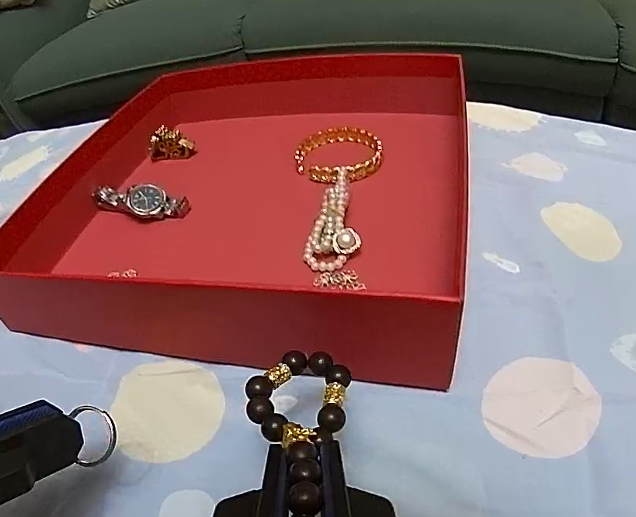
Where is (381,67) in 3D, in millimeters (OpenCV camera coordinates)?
(46, -140, 325)

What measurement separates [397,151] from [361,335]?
180 millimetres

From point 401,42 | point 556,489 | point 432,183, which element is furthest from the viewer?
point 401,42

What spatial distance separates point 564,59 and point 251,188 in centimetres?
70.0

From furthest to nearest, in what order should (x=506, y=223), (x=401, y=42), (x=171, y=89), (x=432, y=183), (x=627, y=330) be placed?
(x=401, y=42) > (x=171, y=89) > (x=432, y=183) > (x=506, y=223) > (x=627, y=330)

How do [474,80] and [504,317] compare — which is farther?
[474,80]

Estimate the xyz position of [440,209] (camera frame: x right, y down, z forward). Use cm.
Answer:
(6.6, -2.8, 25.3)

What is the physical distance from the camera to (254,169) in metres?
0.313

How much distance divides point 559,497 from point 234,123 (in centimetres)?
34.0

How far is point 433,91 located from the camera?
0.328 m

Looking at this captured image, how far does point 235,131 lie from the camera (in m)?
0.364

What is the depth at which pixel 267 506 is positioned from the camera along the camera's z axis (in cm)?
8.4

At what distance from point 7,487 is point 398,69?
331 millimetres

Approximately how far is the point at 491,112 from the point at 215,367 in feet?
0.902

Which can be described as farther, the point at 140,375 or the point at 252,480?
the point at 140,375

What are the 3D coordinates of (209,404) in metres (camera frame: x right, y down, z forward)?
(-0.043, 0.058, 0.180)

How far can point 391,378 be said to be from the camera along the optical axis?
172 mm

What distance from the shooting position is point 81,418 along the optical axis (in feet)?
0.602

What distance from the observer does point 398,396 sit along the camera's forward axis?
6.78 inches

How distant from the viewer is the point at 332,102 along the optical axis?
0.353m

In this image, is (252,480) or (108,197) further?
(108,197)

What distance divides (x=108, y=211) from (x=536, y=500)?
299 mm

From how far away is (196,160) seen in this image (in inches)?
13.34
